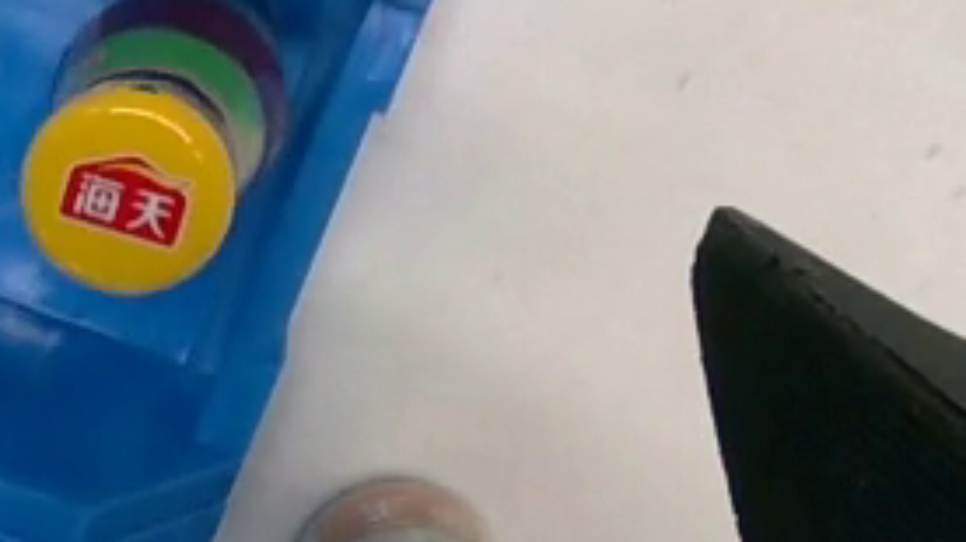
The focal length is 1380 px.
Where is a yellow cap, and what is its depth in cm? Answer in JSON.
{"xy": [124, 180], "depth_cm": 21.1}
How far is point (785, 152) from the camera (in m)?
0.413
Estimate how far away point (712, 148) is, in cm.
41.2
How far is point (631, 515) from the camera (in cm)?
42.6
